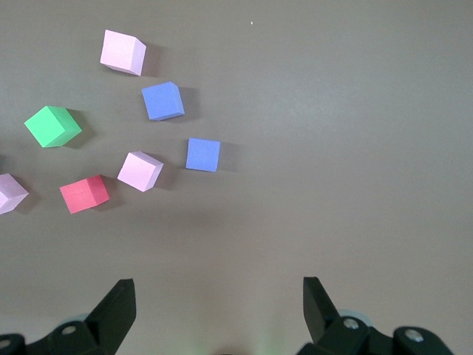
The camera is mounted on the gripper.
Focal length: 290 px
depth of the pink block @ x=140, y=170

~57.5 centimeters.

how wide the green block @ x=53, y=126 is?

~8.3 centimeters.

